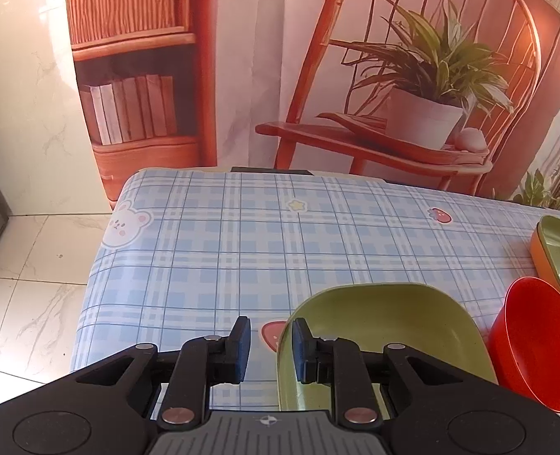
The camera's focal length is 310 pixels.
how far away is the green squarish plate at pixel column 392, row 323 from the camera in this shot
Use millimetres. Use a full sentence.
The green squarish plate at pixel column 392, row 323 sits 184 millimeters from the camera.
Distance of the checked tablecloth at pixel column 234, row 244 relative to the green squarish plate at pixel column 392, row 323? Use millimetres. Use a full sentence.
The vector from the green squarish plate at pixel column 392, row 323 to the checked tablecloth at pixel column 234, row 244 has a length of 134 millimeters.
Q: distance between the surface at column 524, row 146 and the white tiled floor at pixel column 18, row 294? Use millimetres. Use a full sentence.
Measured point to point, the surface at column 524, row 146 and the white tiled floor at pixel column 18, row 294 are 1354 millimeters apart.
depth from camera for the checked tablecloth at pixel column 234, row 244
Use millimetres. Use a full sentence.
The picture puts the checked tablecloth at pixel column 234, row 244 at a depth of 247 millimeters.
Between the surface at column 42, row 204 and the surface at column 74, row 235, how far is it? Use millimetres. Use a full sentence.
The real-world distance between the surface at column 74, row 235 and the surface at column 42, row 204 is approximately 208 millimeters.
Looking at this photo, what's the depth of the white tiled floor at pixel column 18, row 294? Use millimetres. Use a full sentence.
The white tiled floor at pixel column 18, row 294 lies at roughly 670 millimeters from the camera.
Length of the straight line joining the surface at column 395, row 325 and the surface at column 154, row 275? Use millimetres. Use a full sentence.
Going straight from the surface at column 395, row 325 to the surface at column 154, row 275 covers 173 millimeters.
